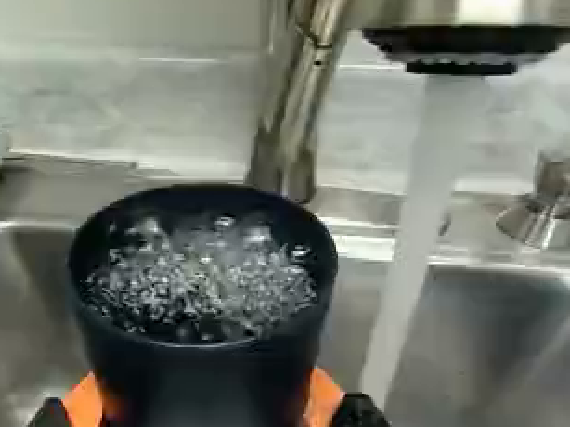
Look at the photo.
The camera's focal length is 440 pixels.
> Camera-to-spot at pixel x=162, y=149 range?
roughly 43.4 centimeters
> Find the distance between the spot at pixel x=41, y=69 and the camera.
roughly 40.3 centimeters
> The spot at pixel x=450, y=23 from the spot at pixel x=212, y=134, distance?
roughly 33.9 centimeters
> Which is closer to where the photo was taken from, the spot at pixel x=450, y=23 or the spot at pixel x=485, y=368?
the spot at pixel x=450, y=23
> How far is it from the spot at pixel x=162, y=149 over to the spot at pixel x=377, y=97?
roughly 19.6 centimeters
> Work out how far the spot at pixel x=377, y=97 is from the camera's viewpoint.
roughly 41.7 centimeters
